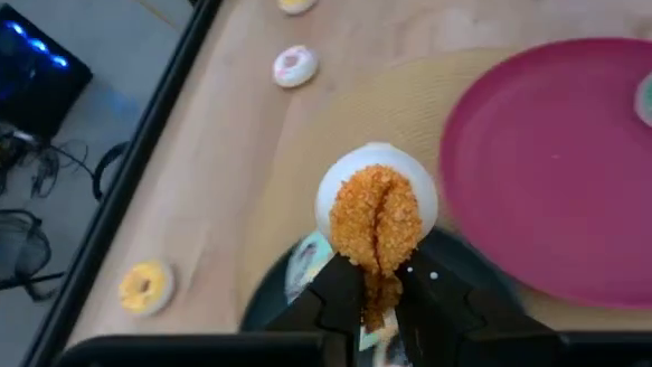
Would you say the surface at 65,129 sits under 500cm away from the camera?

Yes

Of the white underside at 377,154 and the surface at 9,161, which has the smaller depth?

The white underside at 377,154 is in front.

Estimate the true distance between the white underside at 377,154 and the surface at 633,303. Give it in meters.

roughly 0.191m

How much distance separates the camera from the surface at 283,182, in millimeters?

Looks like 334mm.

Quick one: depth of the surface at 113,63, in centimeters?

Depth: 227.2cm.

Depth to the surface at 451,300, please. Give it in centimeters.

The depth is 6.7cm.

